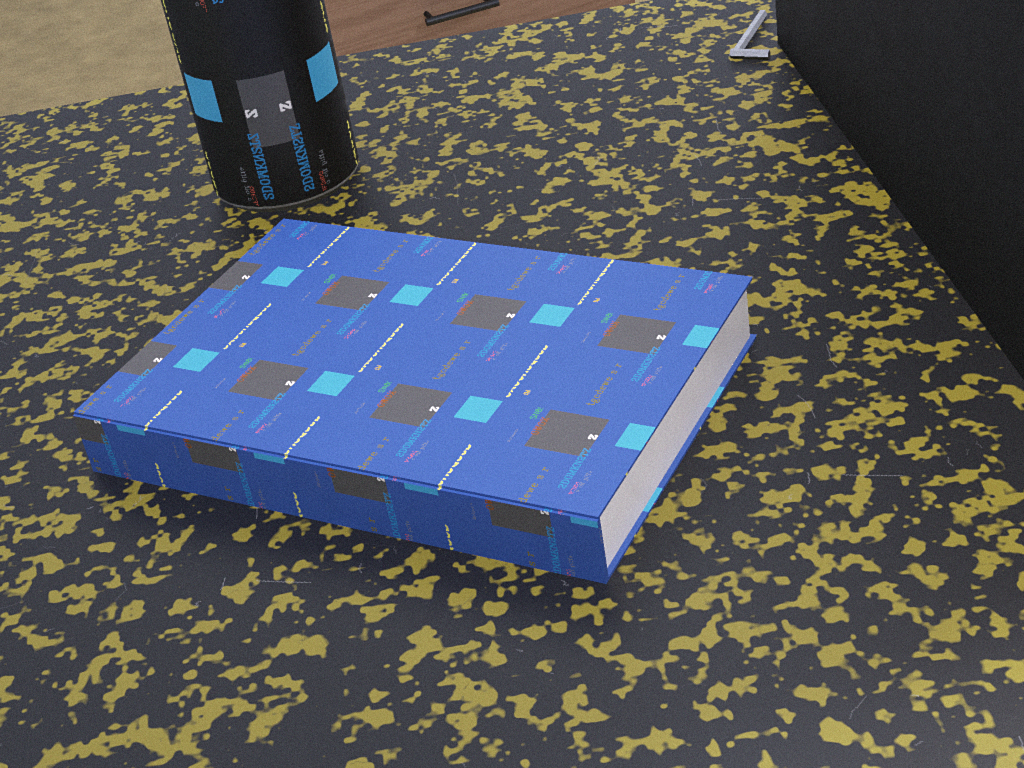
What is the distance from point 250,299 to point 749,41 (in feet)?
1.009

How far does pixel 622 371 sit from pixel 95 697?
19.1 cm

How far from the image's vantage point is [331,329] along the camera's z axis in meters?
0.572

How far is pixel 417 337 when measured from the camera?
0.560m

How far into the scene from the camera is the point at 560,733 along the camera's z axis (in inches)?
17.14

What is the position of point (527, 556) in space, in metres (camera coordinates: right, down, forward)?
(0.005, 0.052, 0.490)

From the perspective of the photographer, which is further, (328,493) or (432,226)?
(432,226)

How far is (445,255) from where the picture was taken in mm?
604

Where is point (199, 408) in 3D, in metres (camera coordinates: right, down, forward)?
(-0.105, 0.008, 0.544)

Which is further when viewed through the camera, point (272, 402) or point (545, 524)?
point (272, 402)

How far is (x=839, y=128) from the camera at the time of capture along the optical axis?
69.4 cm

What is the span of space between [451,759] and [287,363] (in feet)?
0.576

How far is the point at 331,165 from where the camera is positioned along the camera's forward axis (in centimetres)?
70.2

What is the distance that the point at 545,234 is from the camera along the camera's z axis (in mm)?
657

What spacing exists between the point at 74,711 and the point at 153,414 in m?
0.113

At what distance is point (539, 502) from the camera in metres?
0.477

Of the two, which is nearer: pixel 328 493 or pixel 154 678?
pixel 154 678

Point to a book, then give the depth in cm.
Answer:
(431,391), 53.2 cm
